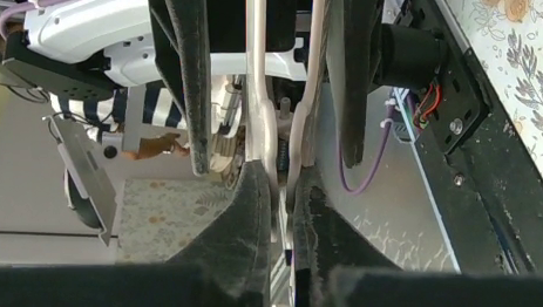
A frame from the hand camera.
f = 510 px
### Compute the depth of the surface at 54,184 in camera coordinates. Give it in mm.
I'd say 2361mm.

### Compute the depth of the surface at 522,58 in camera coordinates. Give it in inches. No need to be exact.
About 16in from the camera.

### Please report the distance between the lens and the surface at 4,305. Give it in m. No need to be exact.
0.03m.

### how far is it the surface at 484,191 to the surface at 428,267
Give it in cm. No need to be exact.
Looks like 11cm.

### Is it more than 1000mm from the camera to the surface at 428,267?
no

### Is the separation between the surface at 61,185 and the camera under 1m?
no

